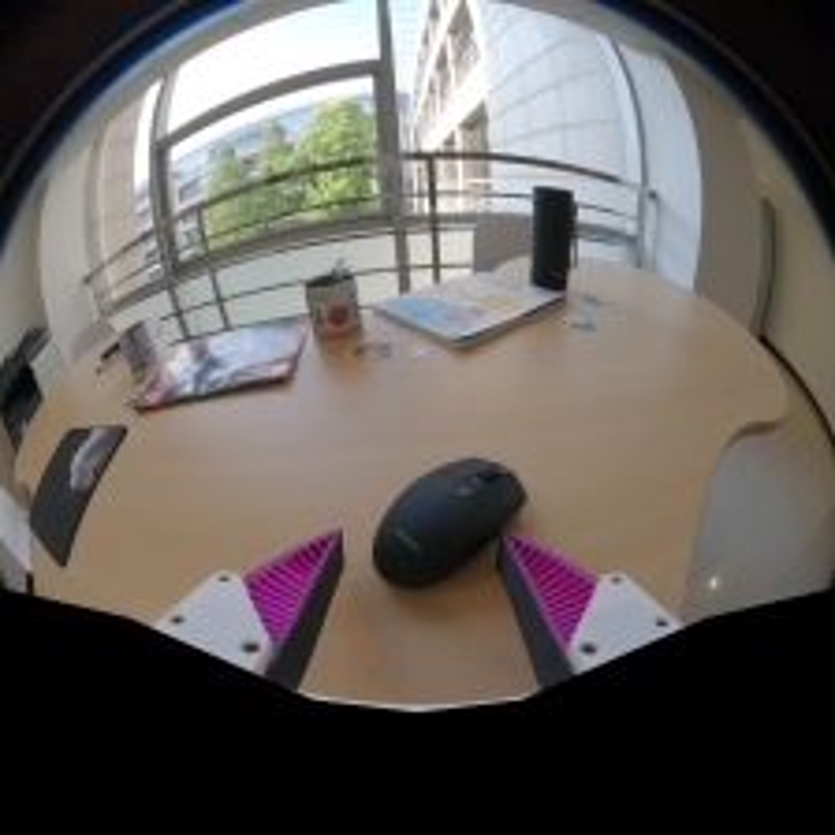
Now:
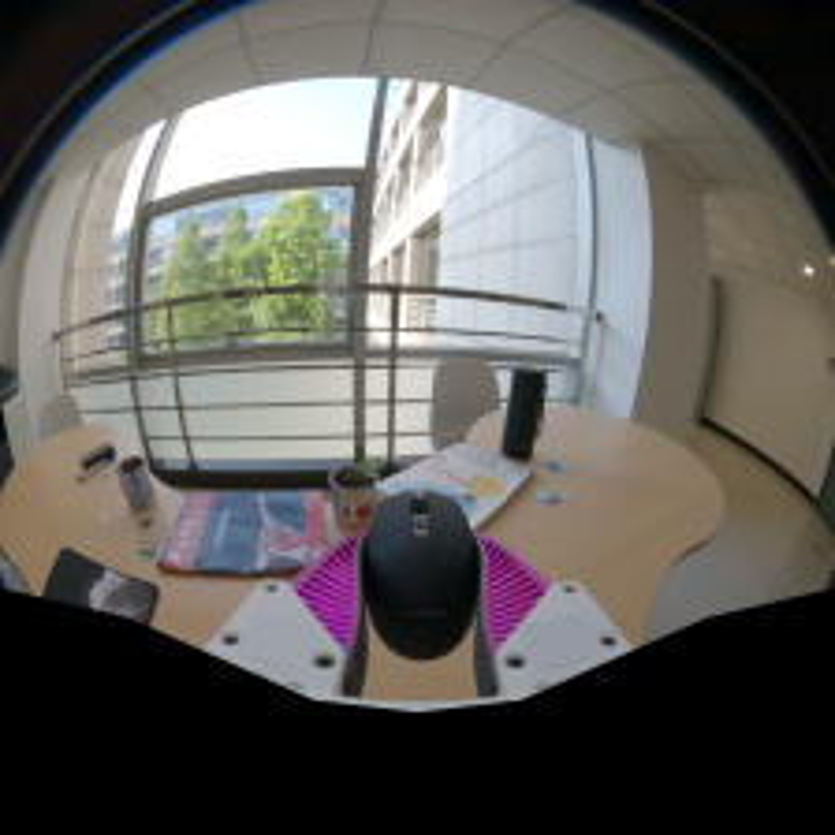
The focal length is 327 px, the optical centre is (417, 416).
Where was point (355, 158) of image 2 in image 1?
[370, 53]
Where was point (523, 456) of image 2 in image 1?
[555, 287]
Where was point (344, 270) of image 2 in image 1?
[374, 145]
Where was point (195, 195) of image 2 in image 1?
[209, 117]
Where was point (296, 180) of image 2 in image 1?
[311, 80]
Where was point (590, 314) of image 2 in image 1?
[644, 191]
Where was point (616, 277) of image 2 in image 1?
[666, 160]
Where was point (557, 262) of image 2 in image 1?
[606, 143]
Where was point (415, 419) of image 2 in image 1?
hidden
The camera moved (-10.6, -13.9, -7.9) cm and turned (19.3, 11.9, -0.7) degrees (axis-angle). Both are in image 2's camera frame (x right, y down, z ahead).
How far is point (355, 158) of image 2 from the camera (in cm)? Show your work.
Match in image 1: (370, 53)
Lens distortion: too large to triangulate
Depth ≈ 139.1 cm
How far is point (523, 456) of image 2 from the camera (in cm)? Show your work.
Match in image 1: (555, 287)
Lens distortion: too large to triangulate
Depth ≈ 74.5 cm
